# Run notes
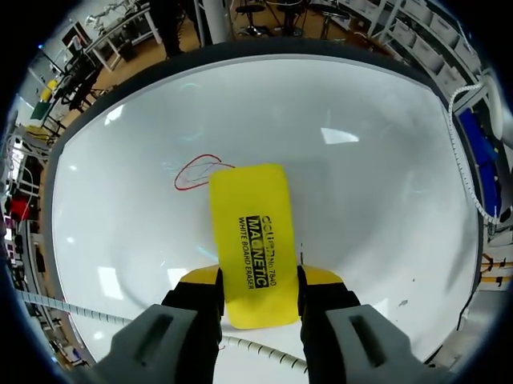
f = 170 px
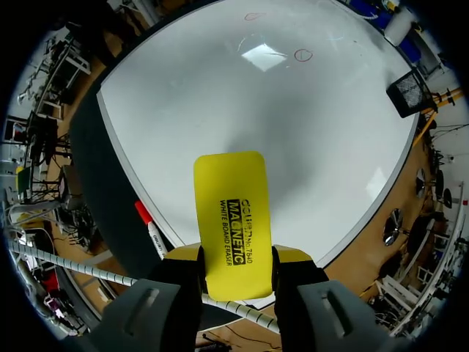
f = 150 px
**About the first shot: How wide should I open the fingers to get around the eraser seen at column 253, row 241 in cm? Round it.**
5 cm

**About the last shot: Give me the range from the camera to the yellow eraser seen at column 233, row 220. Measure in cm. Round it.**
9 cm

